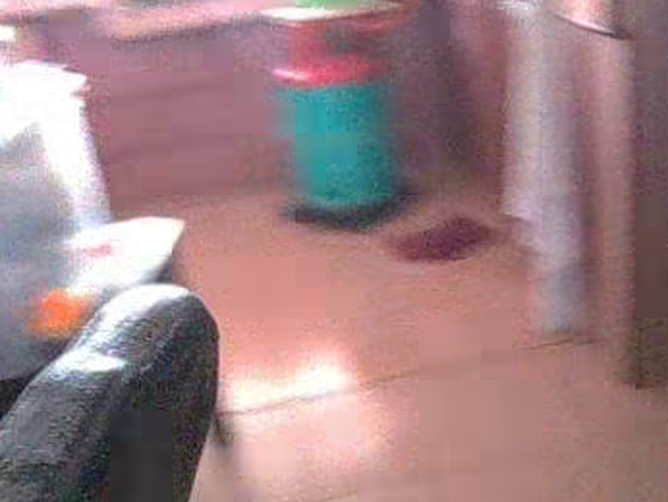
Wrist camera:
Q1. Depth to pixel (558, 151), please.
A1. Around 1268 millimeters.

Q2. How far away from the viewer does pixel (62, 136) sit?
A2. Around 1064 millimeters.

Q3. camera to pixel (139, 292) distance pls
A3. Around 97 millimeters.

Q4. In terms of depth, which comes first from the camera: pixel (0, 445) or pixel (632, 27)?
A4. Pixel (0, 445).

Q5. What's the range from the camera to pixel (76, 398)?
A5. Around 73 millimeters.

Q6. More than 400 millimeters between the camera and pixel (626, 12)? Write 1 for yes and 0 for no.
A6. 1

